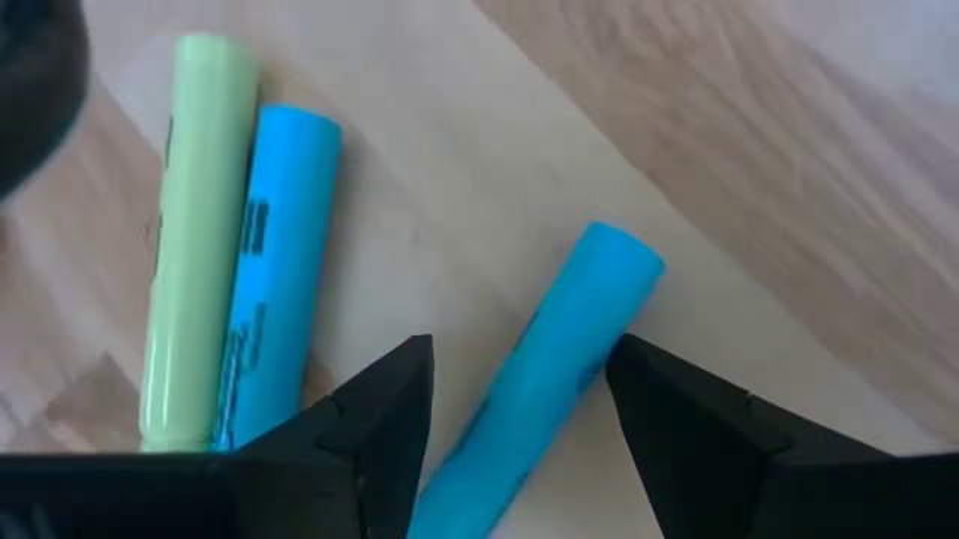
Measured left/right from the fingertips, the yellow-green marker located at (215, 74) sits 7.0 cm to the left.
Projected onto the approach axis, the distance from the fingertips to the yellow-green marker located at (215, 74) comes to 1.9 cm.
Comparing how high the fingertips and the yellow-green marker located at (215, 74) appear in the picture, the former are lower.
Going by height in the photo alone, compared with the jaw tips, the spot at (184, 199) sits higher.
